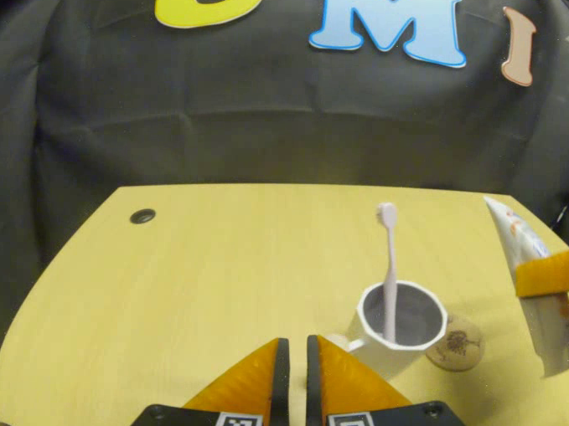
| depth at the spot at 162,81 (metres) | 0.550 |
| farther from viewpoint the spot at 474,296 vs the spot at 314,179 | spot at 314,179 |
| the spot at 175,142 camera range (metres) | 0.619 |
